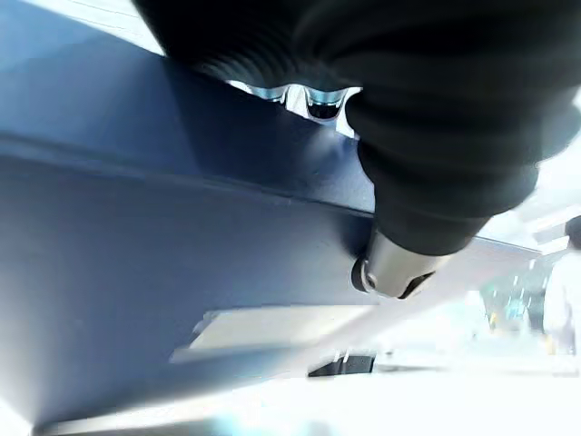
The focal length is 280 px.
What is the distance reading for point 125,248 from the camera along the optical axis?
0.235 ft

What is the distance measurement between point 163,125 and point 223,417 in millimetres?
245

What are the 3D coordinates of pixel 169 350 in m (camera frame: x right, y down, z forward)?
(-0.057, 0.052, 0.127)

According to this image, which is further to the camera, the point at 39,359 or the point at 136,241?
the point at 39,359

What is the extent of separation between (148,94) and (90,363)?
110 mm

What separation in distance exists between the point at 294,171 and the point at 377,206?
2.6 centimetres

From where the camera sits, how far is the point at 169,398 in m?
0.195

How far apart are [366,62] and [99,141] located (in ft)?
0.173

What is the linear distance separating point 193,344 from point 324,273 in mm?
70

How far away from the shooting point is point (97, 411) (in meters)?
0.172

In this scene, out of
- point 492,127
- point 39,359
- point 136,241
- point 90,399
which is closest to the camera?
point 492,127

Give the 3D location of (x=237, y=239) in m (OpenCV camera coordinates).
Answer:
(-0.018, 0.002, 0.084)

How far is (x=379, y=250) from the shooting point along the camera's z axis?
92 mm

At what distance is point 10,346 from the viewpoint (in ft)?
0.293

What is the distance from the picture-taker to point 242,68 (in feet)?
0.258

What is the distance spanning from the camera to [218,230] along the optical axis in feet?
0.258

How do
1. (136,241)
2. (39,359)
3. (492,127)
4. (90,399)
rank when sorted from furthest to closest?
(90,399) > (39,359) > (136,241) > (492,127)

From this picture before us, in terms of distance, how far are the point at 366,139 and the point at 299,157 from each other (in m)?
0.027

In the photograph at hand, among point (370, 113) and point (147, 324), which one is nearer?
point (370, 113)

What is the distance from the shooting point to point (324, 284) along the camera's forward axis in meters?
0.124

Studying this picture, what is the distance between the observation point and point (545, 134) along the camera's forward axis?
1.94 inches

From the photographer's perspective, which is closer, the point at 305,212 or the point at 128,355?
the point at 305,212

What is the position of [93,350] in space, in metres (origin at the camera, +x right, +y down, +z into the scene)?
(-0.076, 0.044, 0.107)
